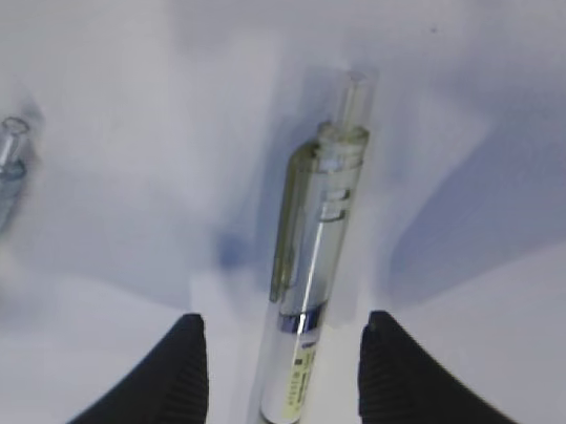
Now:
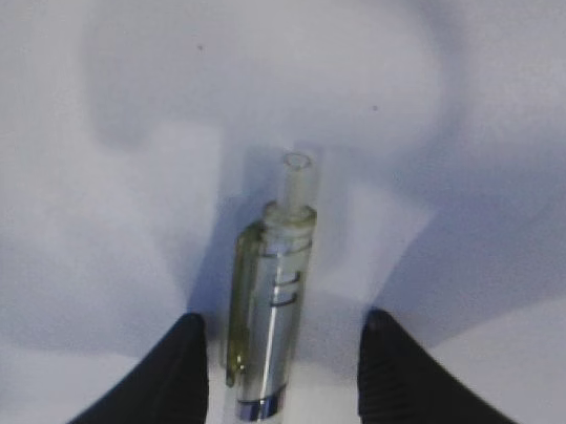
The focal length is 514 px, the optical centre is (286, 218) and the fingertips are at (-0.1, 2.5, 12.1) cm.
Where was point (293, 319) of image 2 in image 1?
[340, 235]
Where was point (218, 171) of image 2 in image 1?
[277, 87]
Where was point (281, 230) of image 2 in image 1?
[335, 147]
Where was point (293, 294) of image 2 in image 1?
[341, 211]
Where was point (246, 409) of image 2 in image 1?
[287, 322]
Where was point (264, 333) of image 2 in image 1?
[310, 247]
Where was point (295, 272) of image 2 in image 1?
[345, 189]
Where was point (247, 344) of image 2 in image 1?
[292, 262]
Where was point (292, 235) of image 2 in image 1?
[345, 152]
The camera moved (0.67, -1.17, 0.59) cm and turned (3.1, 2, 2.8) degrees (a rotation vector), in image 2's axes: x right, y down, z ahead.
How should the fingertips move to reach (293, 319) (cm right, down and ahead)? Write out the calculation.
In image 1: (340, 235)
Lens distortion: small
Without the rotation = (340, 235) rotated by (-3.1, -2, -2.8) degrees = (324, 261)
Parallax in y = 261 − 319 = -58 px
Pixels from centre = 261 − 218 = 43 px
Depth = (focal length × move down − pixels from centre × move ahead) / parallax = (514 × (-1.17) − 43 × 0.59) / (-58) = (-601.38 − 25.37) / (-58) = -626.75 / (-58) = 10.8 cm
Right of the camera = (x − centre x) × depth / focal length = (293 − 286) × 10.8 / 514 = 0.1 cm
Down from the camera = (y − centre y) × depth / focal length = (319 − 218) × 10.8 / 514 = 2.1 cm
From the fingertips = (right, down, depth) − fingertips = (0.1, 2.1, 10.8) − (-0.1, 2.5, 12.1) = (0.2, -0.4, -1.3) cm
Would the fingertips close on that exact spot? yes
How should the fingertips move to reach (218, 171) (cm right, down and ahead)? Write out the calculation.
In image 1: (277, 87)
Lens distortion: small
Without the rotation = (277, 87) rotated by (-3.1, -2, -2.8) degrees = (254, 117)
Parallax in y = 117 − 171 = -54 px
Pixels from centre = 117 − 218 = -101 px
Depth = (focal length × move down − pixels from centre × move ahead) / parallax = (514 × (-1.17) − (-101) × 0.59) / (-54) = (-601.38 − (-59.59)) / (-54) = -541.79 / (-54) = 10.0 cm
Right of the camera = (x − centre x) × depth / focal length = (218 − 286) × 10.0 / 514 = -1.3 cm
Down from the camera = (y − centre y) × depth / focal length = (171 − 218) × 10.0 / 514 = -0.9 cm
From the fingertips = (right, down, depth) − fingertips = (-1.3, -0.9, 10.0) − (-0.1, 2.5, 12.1) = (-1.2, -3.4, -2.1) cm
Would the fingertips close on that exact spot? no
